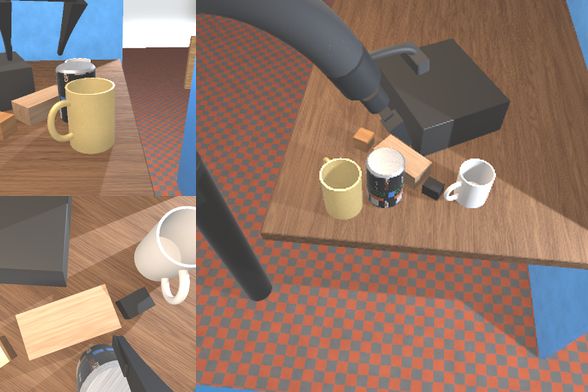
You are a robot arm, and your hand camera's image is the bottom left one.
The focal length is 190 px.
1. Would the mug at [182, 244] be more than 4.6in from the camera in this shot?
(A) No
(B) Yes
B
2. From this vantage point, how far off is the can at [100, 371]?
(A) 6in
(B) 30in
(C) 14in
A
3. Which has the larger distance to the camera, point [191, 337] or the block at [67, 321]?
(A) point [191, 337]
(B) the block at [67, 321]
A
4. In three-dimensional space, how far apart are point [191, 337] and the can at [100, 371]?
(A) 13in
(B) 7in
B
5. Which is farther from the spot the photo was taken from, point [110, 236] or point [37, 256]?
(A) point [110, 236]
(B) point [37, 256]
A
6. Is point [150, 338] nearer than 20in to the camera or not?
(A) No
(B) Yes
B
